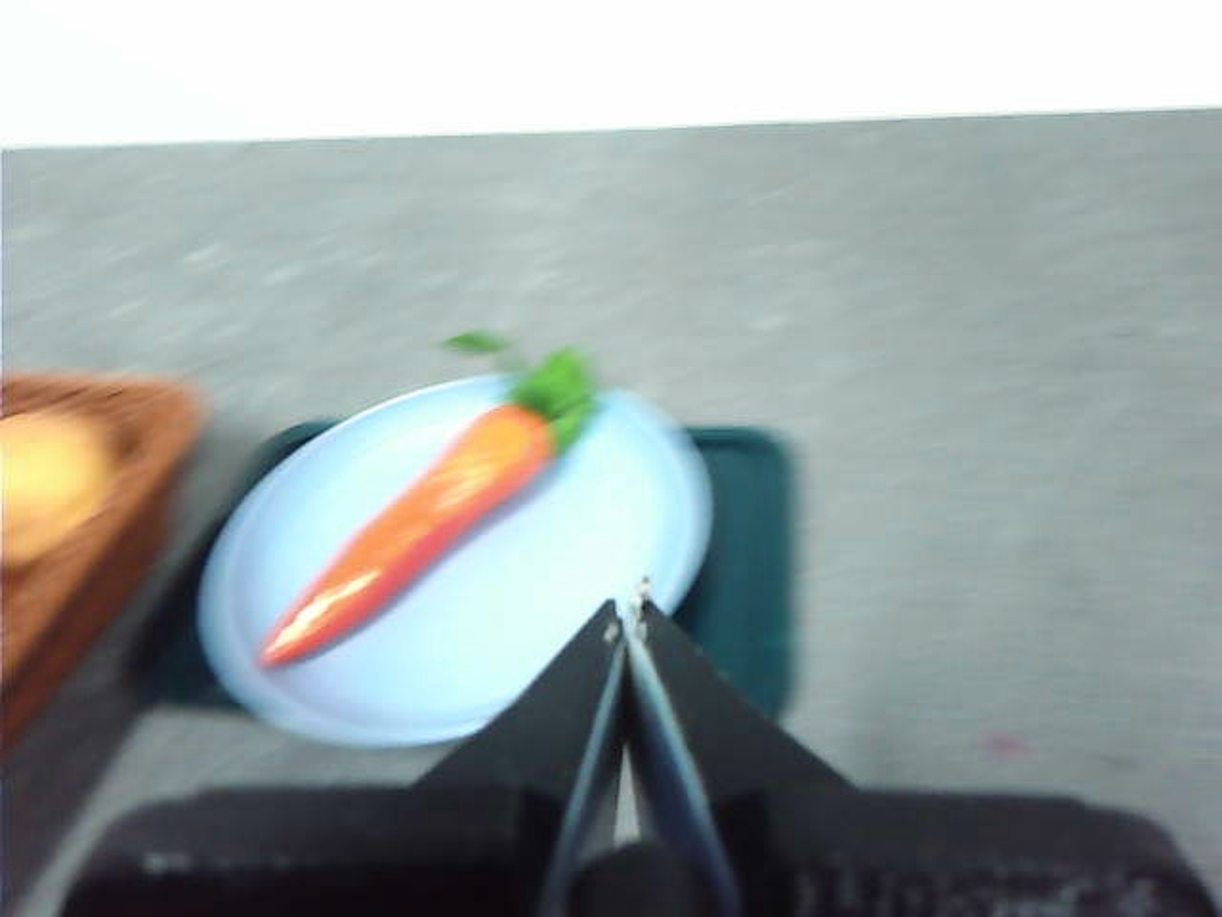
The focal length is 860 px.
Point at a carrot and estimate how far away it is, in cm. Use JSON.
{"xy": [516, 438], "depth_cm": 37.4}
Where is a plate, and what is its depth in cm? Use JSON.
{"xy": [617, 514], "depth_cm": 38.0}
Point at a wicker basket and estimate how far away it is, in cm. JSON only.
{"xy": [65, 597], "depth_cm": 31.5}
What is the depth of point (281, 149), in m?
0.757
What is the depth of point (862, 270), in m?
0.524
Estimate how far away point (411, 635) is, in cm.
34.5
